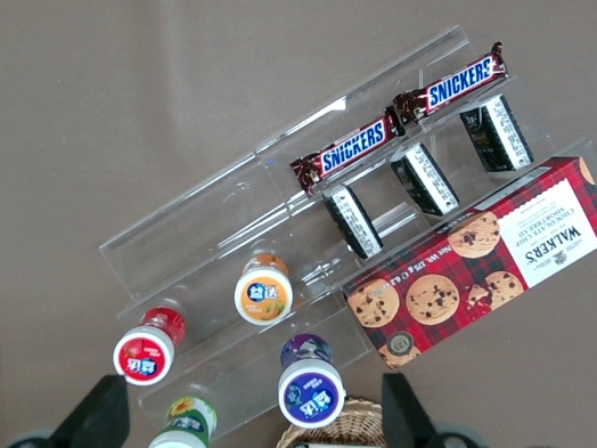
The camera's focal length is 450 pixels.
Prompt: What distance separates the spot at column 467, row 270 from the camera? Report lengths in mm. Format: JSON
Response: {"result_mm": 422}

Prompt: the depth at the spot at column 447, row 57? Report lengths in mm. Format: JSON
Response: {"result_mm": 560}

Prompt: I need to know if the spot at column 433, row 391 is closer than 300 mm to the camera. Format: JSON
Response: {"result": false}

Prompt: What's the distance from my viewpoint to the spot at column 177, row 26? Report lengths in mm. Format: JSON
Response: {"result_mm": 551}

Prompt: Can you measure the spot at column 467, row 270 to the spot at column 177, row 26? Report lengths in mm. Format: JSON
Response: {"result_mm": 436}

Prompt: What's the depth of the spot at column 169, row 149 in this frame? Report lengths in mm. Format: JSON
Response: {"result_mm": 567}

